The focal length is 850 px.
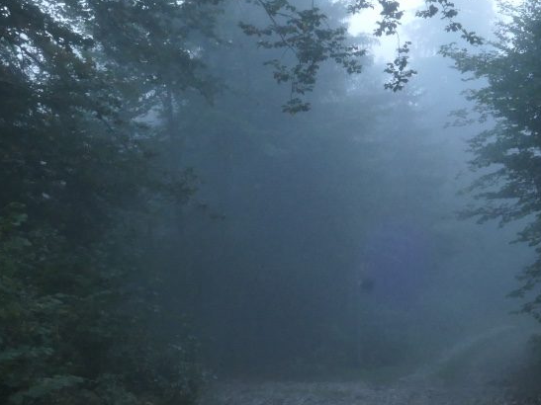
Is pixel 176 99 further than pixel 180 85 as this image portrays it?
Yes

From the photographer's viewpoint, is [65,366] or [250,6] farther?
[250,6]

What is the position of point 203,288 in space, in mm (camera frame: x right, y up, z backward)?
(-1983, -2617, -26074)

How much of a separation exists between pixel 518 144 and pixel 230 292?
12.0 m

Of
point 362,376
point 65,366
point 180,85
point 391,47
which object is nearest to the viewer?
point 65,366

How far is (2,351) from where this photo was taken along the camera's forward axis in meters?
7.66

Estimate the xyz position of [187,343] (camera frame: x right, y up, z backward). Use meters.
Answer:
(-1.66, -2.87, -17.60)

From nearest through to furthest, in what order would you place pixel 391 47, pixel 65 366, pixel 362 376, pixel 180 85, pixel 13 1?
pixel 65 366 → pixel 13 1 → pixel 180 85 → pixel 362 376 → pixel 391 47

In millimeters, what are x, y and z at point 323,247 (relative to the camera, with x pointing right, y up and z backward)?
(1858, -1556, -29342)

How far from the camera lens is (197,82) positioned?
14.9 m

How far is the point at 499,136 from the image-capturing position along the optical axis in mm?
18945

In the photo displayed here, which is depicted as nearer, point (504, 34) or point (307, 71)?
point (307, 71)

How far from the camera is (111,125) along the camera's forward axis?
754 inches

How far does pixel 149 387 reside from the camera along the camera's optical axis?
1234cm

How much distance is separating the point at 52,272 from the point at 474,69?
10.2 m

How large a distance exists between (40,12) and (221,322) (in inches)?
601

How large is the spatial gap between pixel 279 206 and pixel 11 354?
70.2ft

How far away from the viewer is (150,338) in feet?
47.3

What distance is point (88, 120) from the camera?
1798cm

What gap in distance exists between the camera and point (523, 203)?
62.8 feet

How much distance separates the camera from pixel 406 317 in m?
33.1

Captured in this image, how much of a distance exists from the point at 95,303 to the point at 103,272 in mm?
1547

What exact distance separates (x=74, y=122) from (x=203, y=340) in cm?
1076
